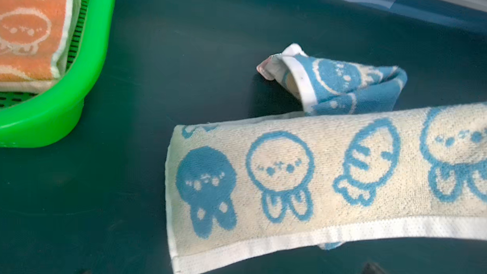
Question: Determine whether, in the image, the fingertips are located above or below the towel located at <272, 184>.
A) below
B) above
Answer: A

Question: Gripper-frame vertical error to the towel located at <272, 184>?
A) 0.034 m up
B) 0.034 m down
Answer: B

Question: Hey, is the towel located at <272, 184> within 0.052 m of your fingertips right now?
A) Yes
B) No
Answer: B

